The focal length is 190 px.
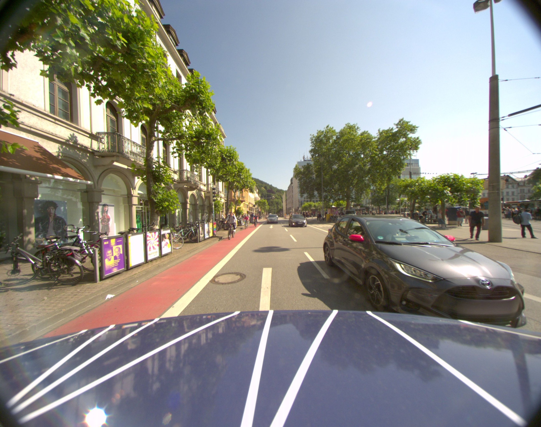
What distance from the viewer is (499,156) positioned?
30.1 feet

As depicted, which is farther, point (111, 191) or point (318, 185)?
point (318, 185)

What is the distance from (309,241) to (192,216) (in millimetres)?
15990

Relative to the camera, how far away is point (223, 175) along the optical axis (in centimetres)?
1706

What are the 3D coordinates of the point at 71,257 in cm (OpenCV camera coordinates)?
(-426, 89, 405)

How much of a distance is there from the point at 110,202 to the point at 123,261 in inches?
328

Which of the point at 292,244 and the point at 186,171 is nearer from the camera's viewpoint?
the point at 292,244

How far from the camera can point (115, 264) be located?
4701 millimetres

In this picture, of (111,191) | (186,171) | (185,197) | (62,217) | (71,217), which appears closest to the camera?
(62,217)

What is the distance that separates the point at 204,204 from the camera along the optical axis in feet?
78.0

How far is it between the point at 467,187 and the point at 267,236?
1886 cm

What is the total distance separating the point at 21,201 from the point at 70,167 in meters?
2.37

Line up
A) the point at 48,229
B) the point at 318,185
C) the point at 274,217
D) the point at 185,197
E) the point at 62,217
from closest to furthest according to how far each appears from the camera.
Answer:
the point at 48,229
the point at 62,217
the point at 185,197
the point at 274,217
the point at 318,185

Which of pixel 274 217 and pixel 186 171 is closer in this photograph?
pixel 186 171

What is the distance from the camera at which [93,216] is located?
899cm

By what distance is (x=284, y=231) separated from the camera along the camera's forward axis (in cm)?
1862

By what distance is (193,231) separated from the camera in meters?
10.1

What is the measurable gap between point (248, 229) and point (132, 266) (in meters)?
15.2

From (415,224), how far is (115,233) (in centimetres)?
2747

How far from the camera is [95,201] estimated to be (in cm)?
899

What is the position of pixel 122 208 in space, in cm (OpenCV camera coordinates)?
(-910, -44, 1158)

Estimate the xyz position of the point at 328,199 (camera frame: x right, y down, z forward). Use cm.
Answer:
(1260, -358, 4220)

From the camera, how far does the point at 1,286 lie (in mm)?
4443
